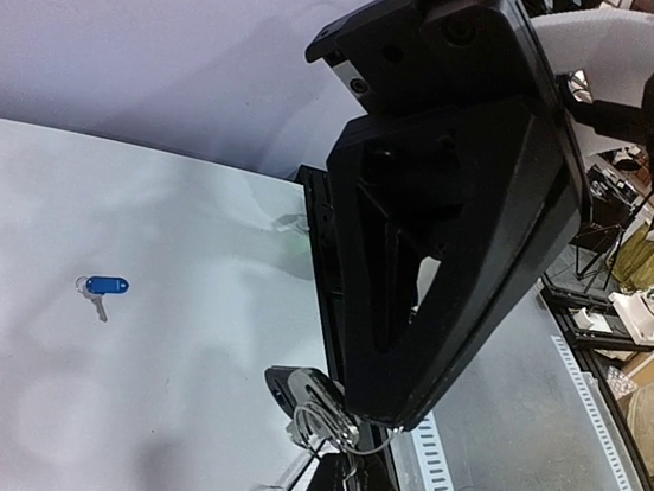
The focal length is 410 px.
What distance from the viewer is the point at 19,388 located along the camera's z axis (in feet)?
0.938

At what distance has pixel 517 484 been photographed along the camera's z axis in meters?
0.405

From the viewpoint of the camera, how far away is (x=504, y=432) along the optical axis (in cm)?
46.3

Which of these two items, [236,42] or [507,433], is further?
[236,42]

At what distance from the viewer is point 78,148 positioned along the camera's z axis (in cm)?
55.5

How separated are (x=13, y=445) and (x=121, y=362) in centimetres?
13.9

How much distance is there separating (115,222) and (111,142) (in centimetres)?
19.4

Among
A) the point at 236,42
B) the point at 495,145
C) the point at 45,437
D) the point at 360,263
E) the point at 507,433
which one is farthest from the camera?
the point at 236,42

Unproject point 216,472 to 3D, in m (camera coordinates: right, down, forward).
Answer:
(-0.100, 0.201, 0.315)

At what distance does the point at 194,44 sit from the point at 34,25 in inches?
11.40

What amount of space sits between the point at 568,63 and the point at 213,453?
37.6cm

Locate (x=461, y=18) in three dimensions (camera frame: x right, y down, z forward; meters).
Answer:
(0.029, -0.049, 0.075)

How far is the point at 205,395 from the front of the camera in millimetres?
369

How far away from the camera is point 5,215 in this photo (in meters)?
0.410

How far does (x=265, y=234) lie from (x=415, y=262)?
0.469m

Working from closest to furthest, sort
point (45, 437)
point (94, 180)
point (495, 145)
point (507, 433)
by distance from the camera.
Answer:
point (495, 145) < point (45, 437) < point (507, 433) < point (94, 180)

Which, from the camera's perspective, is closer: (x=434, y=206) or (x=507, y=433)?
(x=434, y=206)

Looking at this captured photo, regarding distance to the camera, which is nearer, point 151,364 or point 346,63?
point 346,63

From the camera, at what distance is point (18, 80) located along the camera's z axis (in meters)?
0.534

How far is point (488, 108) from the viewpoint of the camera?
0.087 metres

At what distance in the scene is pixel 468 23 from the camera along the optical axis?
0.076 metres

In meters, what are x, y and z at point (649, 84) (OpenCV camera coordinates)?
(0.073, -0.037, 0.067)

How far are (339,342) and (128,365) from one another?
24.6 centimetres
